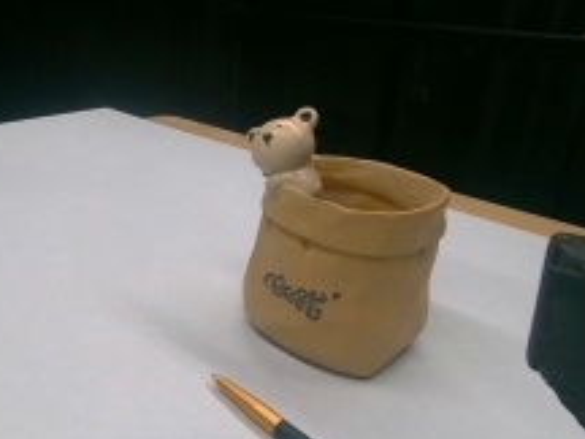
Between point (431, 326) and point (534, 117), which is further from where the shot was taken?
point (534, 117)
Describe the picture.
A tan sack-shaped pot with a small bear figure on its rim stands on a white surface, with a pen in front and a dark object at the right edge.
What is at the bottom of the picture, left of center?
a pen with a gold tip
Let me know the depth of point (264, 223).
roughly 0.269 meters
At what distance from the camera does the tan sack-shaped pot seen at (342, 283) appear?
roughly 0.245 meters
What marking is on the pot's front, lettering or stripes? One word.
lettering
From this vantage point, how far off is point (250, 193)?
roughly 0.472 meters
